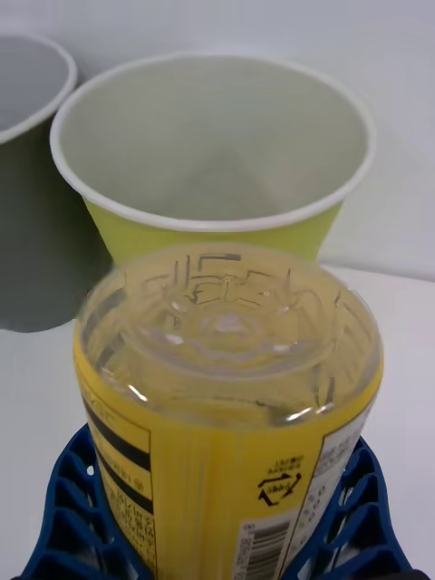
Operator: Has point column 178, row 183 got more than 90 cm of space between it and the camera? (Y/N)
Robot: N
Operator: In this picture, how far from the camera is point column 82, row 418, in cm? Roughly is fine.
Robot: I'd estimate 34 cm.
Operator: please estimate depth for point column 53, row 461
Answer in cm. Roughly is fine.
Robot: Estimated at 32 cm.
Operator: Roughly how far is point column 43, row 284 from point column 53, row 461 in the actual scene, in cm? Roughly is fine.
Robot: I get 16 cm.
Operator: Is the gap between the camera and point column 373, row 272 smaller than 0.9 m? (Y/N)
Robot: Y
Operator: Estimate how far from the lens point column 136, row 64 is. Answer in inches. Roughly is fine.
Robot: Somewhere near 11 in.
